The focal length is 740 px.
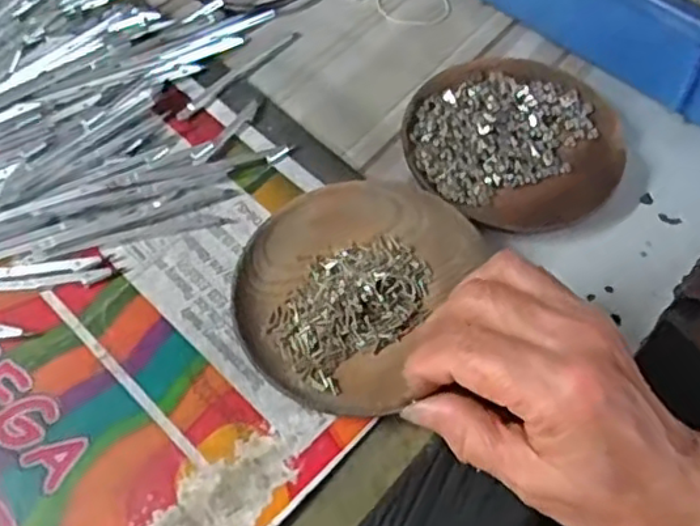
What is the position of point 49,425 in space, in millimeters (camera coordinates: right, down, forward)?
(-123, 66, 327)

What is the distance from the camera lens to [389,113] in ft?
1.358

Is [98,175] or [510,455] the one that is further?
[98,175]

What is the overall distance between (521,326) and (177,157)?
20.8 cm

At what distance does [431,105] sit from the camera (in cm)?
39.4

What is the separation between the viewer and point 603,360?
256 millimetres

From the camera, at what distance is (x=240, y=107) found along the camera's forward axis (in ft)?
1.359

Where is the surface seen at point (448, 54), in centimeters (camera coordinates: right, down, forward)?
(6.0, -12.8, 43.7)

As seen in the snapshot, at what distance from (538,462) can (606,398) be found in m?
0.036

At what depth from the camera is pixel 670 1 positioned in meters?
0.344

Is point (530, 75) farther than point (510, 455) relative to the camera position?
Yes

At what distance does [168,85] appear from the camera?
0.417 meters

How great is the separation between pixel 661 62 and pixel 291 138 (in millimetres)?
208

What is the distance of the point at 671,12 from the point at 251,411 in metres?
0.276

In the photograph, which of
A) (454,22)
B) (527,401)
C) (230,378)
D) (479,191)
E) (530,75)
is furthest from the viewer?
(454,22)

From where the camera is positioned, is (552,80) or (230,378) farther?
(552,80)

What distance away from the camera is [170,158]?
1.269 ft

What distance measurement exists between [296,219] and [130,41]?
0.150 metres

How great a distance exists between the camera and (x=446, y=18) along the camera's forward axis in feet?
1.494

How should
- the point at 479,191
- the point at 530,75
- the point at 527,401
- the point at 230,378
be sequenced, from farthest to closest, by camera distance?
1. the point at 530,75
2. the point at 479,191
3. the point at 230,378
4. the point at 527,401

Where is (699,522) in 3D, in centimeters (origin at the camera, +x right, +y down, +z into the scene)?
(12.4, 9.1, 26.1)

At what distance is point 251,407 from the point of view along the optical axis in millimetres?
327

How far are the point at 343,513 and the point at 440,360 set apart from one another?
0.257 ft
